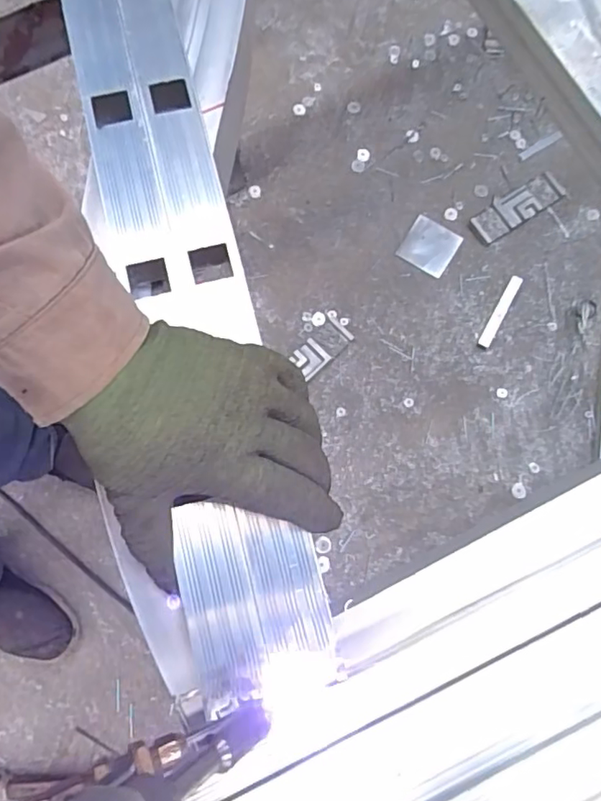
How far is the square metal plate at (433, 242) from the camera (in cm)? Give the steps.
Endpoints: (407, 233), (452, 260)
Physical span ≈ 10.4 cm
Span in pixels = √((452 - 407)² + (260 - 233)²) = 52 px
Focal length ≈ 560 px
Depth = focal length · physical span / span in pixels = 560 · 10.4 / 52 = 112.0 cm
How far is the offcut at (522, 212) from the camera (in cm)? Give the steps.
Endpoints: (474, 233), (557, 181)
Physical span ≈ 19.8 cm
Span in pixels = √((557 - 474)² + (233 - 181)²) = 98 px
Depth = focal length · physical span / span in pixels = 560 · 19.8 / 98 = 113.1 cm
